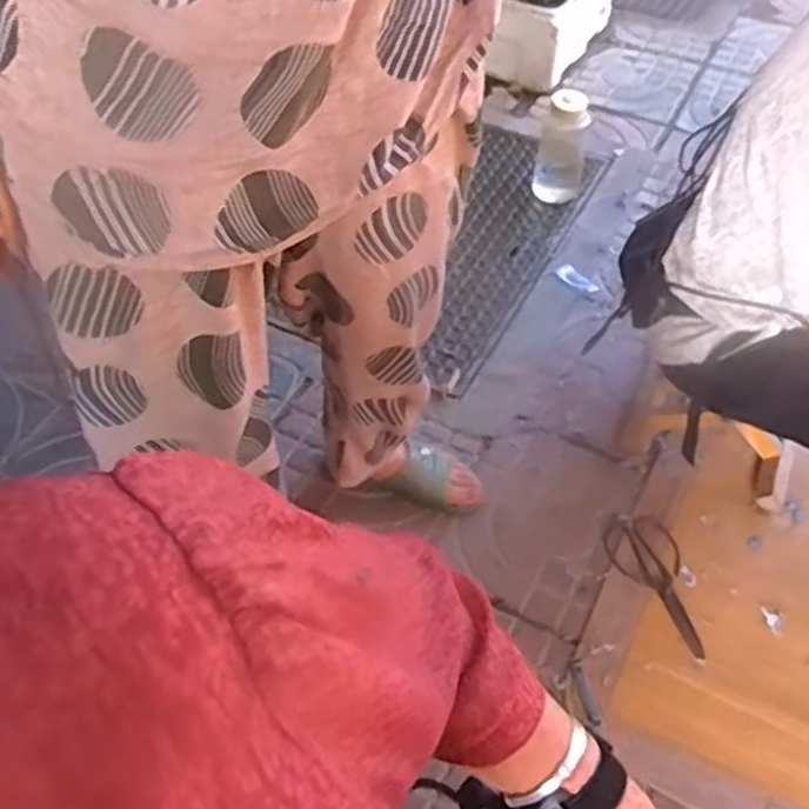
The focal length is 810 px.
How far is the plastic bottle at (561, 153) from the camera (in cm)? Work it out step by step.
Opposite edges: (573, 89), (551, 204)
Actual span ≈ 23.0 cm
Span in the image = sqrt((573 - 551)^2 + (204 - 89)^2) = 117 px
Distance from the camera = focal length * actual span / span in the image = 810 * 23.0 / 117 = 159.2 cm
